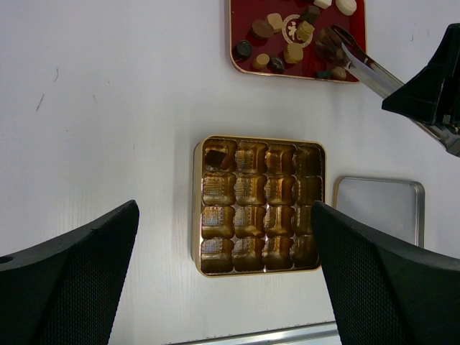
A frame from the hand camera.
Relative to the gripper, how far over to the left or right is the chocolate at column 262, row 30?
54 mm to the right
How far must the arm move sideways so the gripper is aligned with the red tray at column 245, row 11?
29 mm to the right
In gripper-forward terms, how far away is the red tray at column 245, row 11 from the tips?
383 mm
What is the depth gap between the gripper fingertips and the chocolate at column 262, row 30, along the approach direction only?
352 mm
